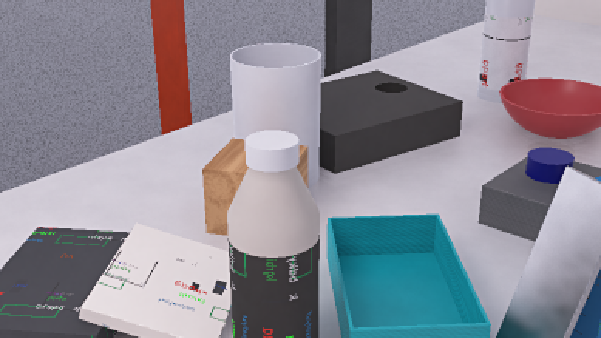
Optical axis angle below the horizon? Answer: Approximately 24 degrees
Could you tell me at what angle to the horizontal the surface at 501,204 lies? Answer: Approximately 90 degrees
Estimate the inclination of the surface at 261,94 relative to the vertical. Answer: Approximately 1 degree
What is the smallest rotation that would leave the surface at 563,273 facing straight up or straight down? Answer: Approximately 71 degrees
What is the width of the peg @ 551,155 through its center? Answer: Approximately 4 centimeters
